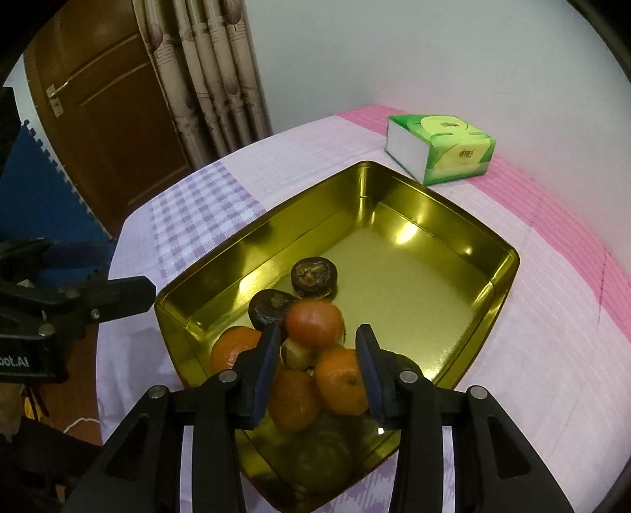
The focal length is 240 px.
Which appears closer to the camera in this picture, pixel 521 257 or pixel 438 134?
pixel 521 257

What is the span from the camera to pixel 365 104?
0.529 meters

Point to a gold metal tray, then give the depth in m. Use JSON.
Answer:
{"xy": [398, 189], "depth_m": 0.220}

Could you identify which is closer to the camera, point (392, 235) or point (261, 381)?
point (261, 381)

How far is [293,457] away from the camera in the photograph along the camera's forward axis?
10.0 centimetres

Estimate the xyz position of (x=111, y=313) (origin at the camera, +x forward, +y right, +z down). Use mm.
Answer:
(77, -90, 23)

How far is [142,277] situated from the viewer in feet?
0.319

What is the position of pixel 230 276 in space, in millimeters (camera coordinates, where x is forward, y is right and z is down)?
(198, -73, 16)

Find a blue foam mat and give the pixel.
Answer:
(39, 189)

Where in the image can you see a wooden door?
(105, 102)

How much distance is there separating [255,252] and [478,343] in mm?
182

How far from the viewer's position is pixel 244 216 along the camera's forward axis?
263mm

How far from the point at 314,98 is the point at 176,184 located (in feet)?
1.849

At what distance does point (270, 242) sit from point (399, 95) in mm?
468

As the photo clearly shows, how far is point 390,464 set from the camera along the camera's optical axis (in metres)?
0.109

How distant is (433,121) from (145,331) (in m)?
0.414

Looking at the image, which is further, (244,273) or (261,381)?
(244,273)

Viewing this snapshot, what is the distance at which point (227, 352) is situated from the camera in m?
0.117

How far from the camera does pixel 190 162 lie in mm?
964

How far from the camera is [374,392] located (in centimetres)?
7.4

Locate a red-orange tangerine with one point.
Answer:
(313, 323)
